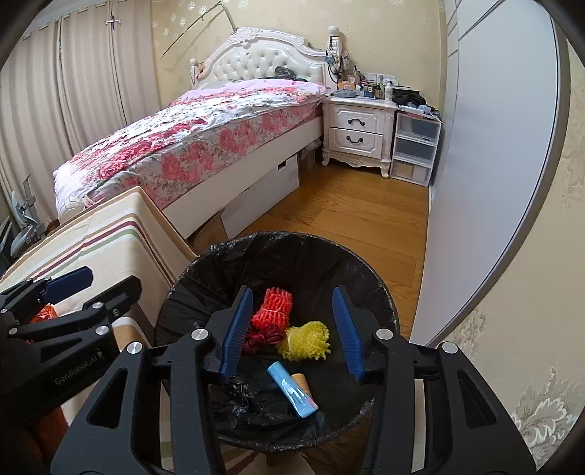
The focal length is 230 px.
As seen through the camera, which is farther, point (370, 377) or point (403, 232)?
point (403, 232)

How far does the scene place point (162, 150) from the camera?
62.0 centimetres

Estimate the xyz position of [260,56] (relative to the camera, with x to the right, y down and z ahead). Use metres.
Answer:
(-0.314, -1.727, 1.658)

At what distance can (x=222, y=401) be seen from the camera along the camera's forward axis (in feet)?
0.601

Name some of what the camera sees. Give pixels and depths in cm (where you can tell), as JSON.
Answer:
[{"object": "small brown spool", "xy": [302, 384], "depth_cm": 23.6}, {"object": "yellow mesh", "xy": [305, 340]}, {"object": "black bag", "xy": [278, 252], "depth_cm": 32.7}, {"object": "red mesh", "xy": [272, 309]}]

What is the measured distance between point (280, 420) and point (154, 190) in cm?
72.4

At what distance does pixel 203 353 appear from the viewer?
0.067 meters

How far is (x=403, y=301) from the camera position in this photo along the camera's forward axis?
0.819 metres

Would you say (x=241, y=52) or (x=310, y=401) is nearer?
(x=310, y=401)

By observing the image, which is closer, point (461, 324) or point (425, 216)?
point (461, 324)

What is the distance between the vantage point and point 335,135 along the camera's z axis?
1.540 m

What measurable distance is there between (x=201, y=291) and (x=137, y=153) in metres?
0.587

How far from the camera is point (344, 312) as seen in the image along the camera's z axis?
9.3cm

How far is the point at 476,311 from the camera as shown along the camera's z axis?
27.1 cm

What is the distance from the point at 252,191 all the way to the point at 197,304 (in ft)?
3.124

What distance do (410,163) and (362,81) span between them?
77.9 cm

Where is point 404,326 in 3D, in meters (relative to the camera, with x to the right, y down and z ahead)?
(0.423, 0.348, 0.734)

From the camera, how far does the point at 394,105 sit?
1.249m
